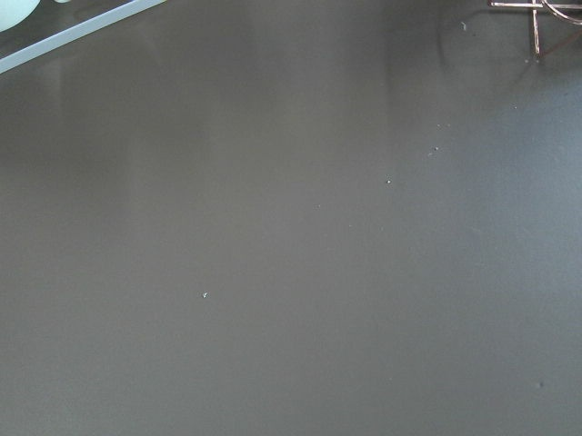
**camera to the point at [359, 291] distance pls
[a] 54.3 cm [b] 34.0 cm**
[b] 34.0 cm

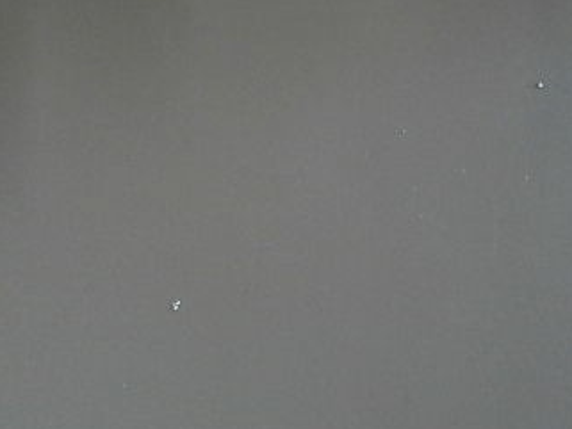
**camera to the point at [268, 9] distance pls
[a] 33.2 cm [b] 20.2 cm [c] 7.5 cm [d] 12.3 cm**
[a] 33.2 cm

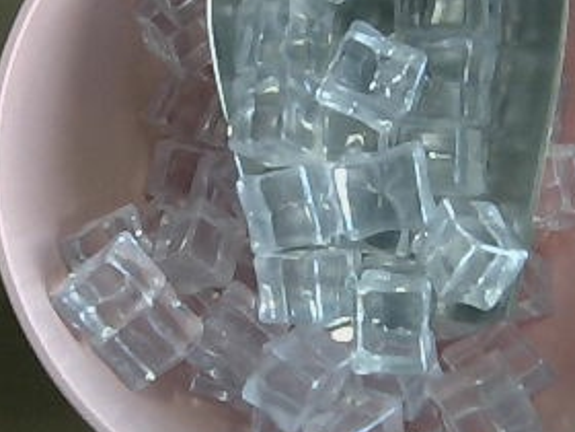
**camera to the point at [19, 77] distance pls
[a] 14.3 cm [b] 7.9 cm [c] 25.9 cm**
[c] 25.9 cm

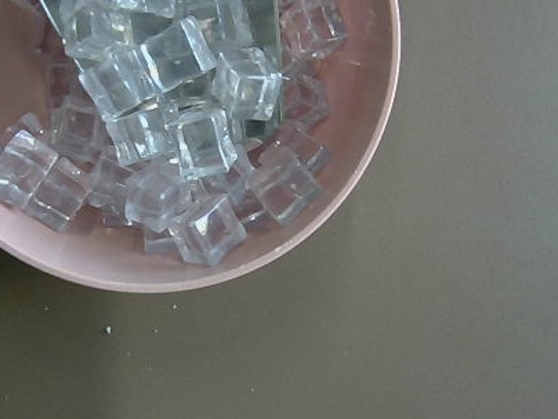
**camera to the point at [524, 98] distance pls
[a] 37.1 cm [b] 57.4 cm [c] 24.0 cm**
[a] 37.1 cm

